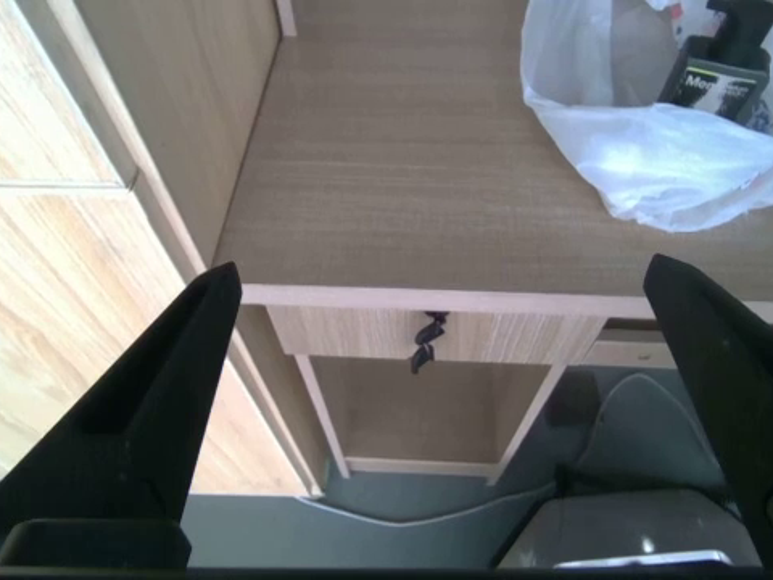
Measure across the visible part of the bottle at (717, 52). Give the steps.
Actual span ≈ 6.1 cm
Edge pixels: (688, 38), (768, 76)
Apparent span = √((768 − 688)² + (76 − 38)²) = 89 px
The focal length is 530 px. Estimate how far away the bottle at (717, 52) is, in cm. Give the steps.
Depth = focal length × actual span / apparent span = 530 × 6.1 / 89 = 36.3 cm
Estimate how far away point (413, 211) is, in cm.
43.0
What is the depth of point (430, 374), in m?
0.998
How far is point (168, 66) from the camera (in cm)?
31.6
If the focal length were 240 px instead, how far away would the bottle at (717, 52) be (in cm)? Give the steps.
Depth = focal length × actual span / apparent span = 240 × 6.1 / 89 = 16.4 cm
